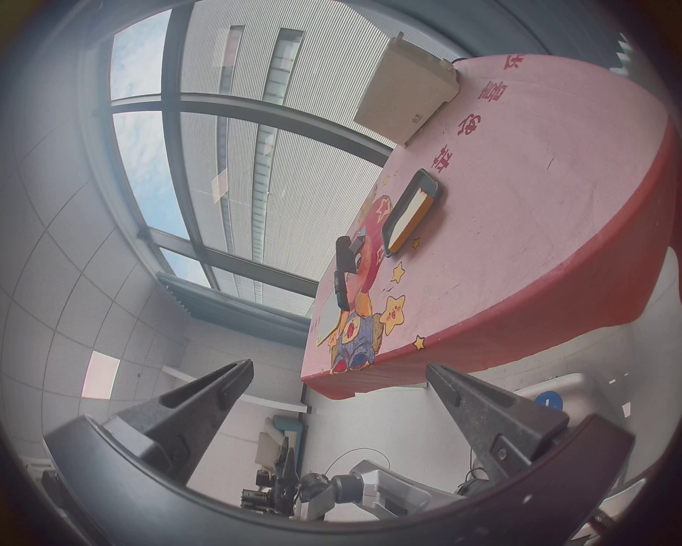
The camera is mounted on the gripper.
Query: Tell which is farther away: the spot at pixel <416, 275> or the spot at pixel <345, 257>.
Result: The spot at pixel <345, 257>.
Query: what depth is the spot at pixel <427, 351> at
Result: 20.0 cm.
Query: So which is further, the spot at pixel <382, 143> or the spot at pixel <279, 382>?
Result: The spot at pixel <279, 382>.
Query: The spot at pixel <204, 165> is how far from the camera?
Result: 86.8 cm.
